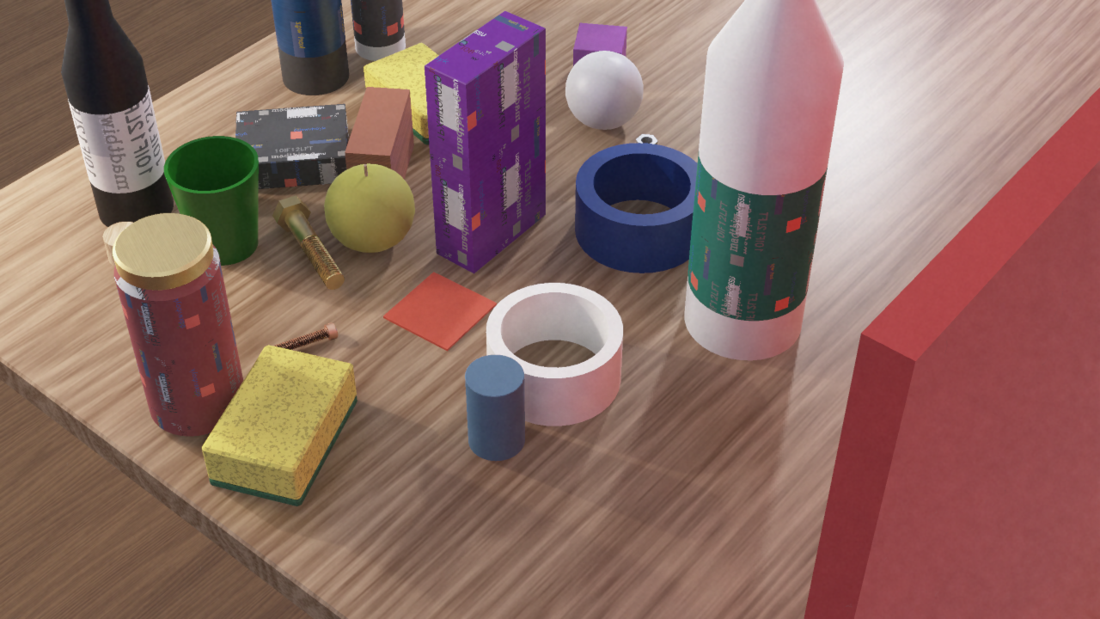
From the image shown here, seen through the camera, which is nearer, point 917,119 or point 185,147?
point 185,147

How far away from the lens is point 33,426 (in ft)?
7.445

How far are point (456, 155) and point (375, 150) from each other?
0.114 metres

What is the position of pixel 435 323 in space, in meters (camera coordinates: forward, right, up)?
(1.129, -0.086, -0.011)

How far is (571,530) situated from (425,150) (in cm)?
42.4

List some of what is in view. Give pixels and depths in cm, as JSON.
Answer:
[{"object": "ball", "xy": [604, 90], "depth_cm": 126.0}]

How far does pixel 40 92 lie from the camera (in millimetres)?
2895

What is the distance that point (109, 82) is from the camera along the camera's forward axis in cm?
111.3

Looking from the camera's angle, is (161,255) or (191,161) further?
(191,161)

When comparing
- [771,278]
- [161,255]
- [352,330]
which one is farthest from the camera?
[352,330]

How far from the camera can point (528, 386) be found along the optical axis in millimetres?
1034

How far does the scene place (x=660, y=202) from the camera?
1234 mm

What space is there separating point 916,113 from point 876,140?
0.056 meters

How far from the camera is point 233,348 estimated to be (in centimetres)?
102.5

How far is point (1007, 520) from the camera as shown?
29.35 inches

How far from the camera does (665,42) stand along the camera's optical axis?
1.406m

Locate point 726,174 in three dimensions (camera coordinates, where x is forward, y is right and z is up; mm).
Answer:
(1000, 117, 89)

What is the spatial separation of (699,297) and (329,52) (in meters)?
0.436
